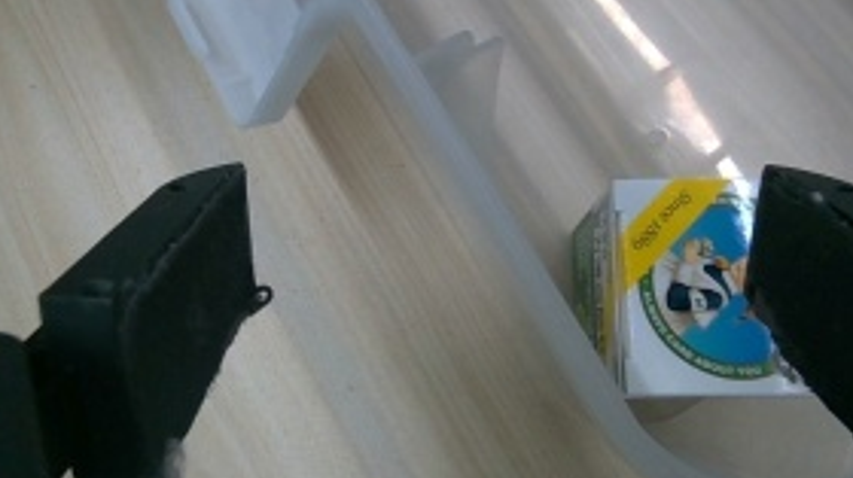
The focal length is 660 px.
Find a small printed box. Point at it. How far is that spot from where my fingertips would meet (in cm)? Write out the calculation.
Where the fingertips would meet: pixel (493, 199), depth: about 11.2 cm
Small printed box: pixel (680, 339), depth: about 13.4 cm
Forward = object depth - fingertip depth = 13.4 - 11.2 = 2.2 cm
Right of the fingertips: about 4.0 cm
Down from the fingertips: about 3.0 cm
Total distance = sqrt(forward^2 + right^2 + down^2) = sqrt(2.2^2 + 4.0^2 + 3.0^2) = 5.5 cm
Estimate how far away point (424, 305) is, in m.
0.204
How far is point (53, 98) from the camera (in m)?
0.227
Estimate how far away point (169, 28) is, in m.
0.234
